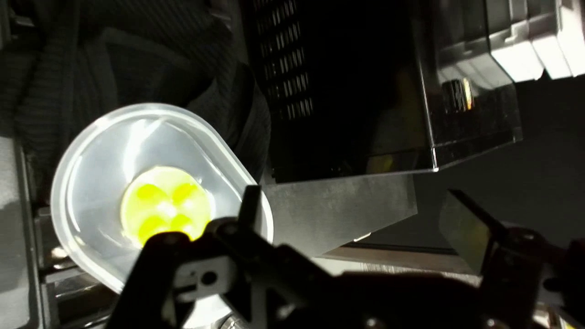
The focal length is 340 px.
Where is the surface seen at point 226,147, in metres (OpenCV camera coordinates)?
(-0.078, -0.020, 0.395)

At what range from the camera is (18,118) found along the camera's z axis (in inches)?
11.41

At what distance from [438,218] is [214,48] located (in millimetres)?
945

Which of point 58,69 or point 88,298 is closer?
point 58,69

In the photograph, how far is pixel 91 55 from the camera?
0.292 metres

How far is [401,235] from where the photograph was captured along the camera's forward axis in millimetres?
1170

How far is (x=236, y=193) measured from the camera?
437 mm

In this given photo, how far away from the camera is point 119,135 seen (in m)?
0.342

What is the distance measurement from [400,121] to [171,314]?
0.427 meters

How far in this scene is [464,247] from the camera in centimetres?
14.0

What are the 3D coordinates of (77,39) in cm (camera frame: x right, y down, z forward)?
(-19.0, -11.0, 29.6)

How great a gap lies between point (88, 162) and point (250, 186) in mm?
248

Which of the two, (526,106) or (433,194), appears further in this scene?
(433,194)

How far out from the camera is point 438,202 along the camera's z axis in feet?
3.532

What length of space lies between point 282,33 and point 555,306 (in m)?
0.512

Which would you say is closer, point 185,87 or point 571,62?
point 185,87

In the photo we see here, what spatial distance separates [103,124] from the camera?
30.6 centimetres
